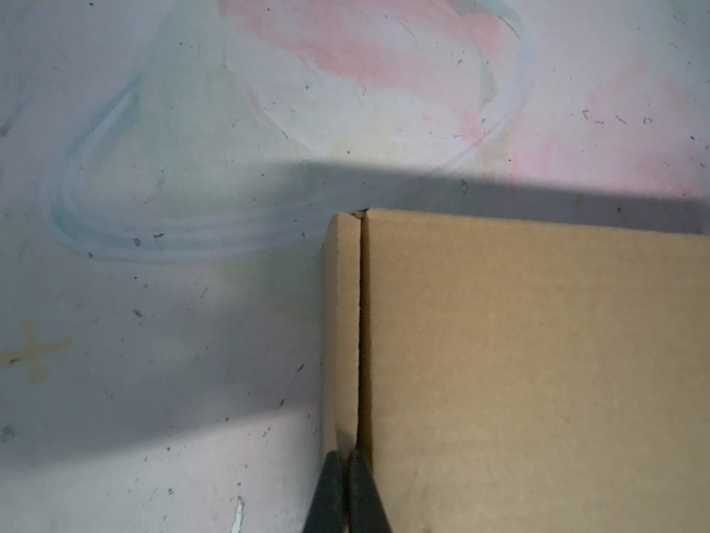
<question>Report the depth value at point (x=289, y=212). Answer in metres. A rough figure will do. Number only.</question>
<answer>0.15</answer>
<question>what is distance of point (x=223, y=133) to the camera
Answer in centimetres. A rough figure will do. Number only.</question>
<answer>15</answer>
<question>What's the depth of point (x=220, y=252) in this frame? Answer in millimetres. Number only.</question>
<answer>141</answer>
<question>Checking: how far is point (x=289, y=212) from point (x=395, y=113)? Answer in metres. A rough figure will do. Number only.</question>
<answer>0.08</answer>
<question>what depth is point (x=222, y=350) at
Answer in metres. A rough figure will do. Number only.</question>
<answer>0.13</answer>
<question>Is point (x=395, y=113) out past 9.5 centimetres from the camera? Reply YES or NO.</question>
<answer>YES</answer>
